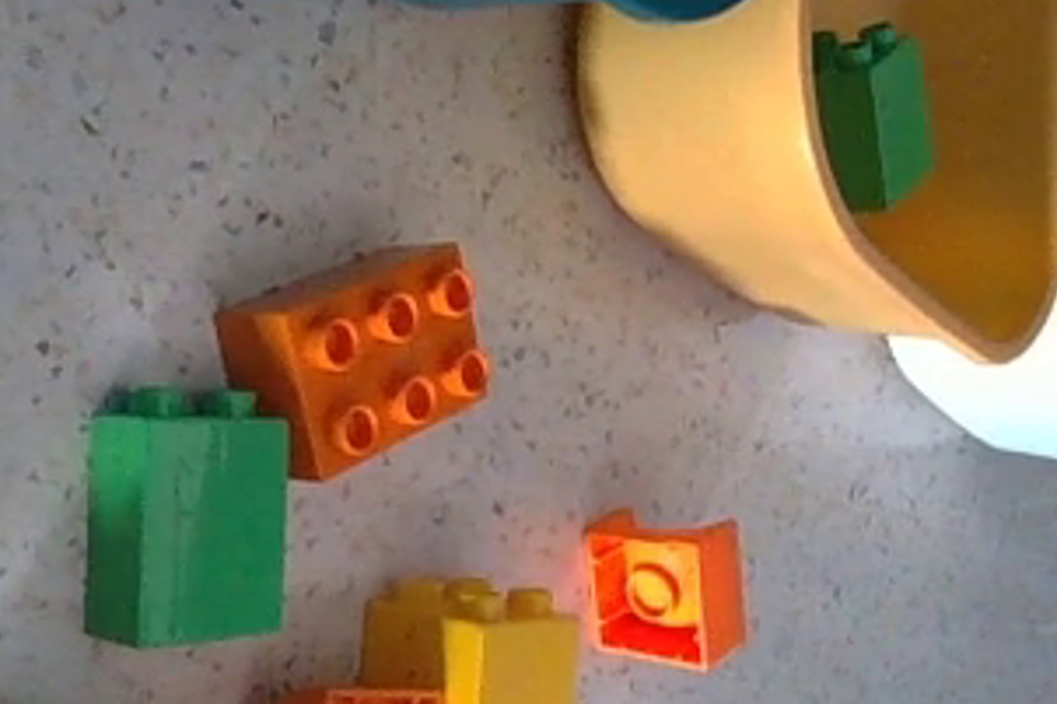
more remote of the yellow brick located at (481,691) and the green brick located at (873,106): the green brick
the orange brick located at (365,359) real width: 33 mm
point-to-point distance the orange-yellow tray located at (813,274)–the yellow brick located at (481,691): 126 mm
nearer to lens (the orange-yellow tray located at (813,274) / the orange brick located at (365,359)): the orange brick
